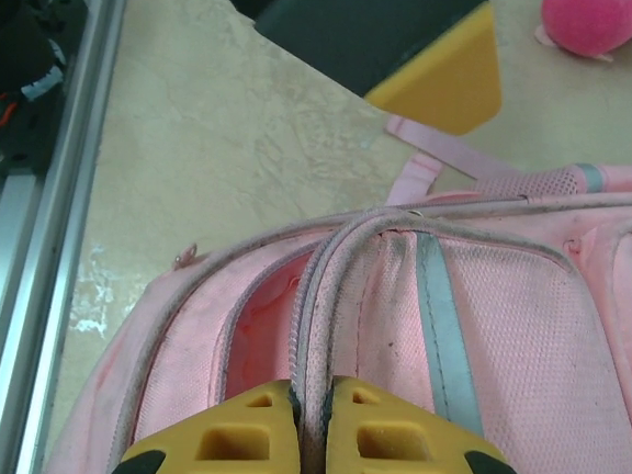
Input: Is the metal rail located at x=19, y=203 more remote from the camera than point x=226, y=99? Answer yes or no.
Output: No.
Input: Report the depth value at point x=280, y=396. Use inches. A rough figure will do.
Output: Roughly 3 in.
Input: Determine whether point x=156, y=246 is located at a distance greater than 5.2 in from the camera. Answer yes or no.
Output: Yes.
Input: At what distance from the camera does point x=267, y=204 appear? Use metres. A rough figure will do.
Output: Roughly 0.33 m.
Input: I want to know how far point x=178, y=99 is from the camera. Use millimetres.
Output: Roughly 373 mm.
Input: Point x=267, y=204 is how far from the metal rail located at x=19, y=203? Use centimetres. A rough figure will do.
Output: Roughly 19 cm.
